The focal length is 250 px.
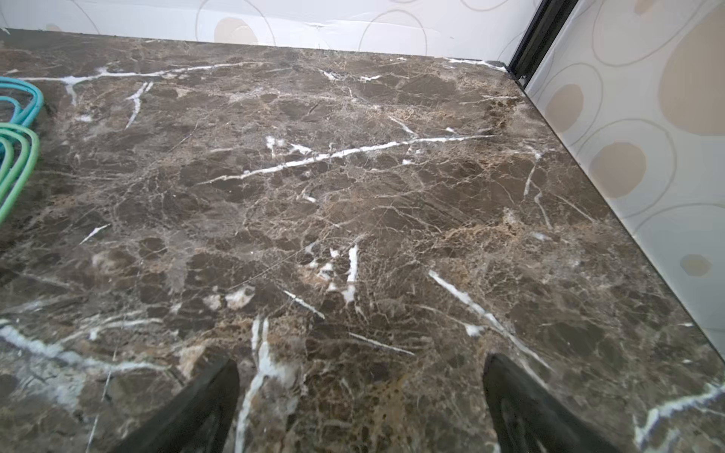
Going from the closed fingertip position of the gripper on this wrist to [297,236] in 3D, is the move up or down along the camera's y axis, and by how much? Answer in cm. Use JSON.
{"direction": "up", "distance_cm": 4.2}

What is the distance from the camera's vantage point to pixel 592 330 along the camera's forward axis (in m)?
0.16

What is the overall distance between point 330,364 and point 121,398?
102 mm

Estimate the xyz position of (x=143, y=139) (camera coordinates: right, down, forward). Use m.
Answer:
(-0.186, -0.068, 0.217)

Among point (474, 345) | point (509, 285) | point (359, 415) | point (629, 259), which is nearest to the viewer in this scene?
point (359, 415)

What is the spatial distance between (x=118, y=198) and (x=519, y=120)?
378mm

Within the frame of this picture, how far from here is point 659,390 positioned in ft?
0.48

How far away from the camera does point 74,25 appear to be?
32.7 cm

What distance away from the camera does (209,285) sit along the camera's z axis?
15.7 centimetres

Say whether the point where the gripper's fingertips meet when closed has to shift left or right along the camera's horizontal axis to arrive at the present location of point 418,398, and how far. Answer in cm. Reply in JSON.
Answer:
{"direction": "right", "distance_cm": 3.1}

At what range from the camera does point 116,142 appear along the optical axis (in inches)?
8.33

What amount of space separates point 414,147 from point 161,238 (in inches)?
8.44

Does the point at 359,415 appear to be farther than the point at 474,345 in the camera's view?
No

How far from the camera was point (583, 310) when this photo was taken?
17.0cm

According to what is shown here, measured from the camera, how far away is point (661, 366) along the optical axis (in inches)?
6.11

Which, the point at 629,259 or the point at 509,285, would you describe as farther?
the point at 629,259

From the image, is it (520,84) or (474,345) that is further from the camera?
(520,84)

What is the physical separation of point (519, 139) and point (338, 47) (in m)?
0.28

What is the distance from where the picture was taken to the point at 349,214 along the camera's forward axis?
0.639 ft

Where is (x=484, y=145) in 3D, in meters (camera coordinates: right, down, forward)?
(0.122, -0.073, 0.255)

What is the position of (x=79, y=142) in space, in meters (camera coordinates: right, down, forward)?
(-0.231, -0.062, 0.207)

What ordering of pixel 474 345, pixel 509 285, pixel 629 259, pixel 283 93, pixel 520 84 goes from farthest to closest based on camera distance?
pixel 520 84
pixel 283 93
pixel 629 259
pixel 509 285
pixel 474 345

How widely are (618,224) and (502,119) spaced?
14.2 cm

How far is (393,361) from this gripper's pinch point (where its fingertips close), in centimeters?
5.7

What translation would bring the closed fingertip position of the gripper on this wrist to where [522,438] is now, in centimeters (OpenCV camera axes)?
(5.1, 1.2, -1.5)

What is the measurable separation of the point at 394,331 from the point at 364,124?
187 mm

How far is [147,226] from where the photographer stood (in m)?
0.17
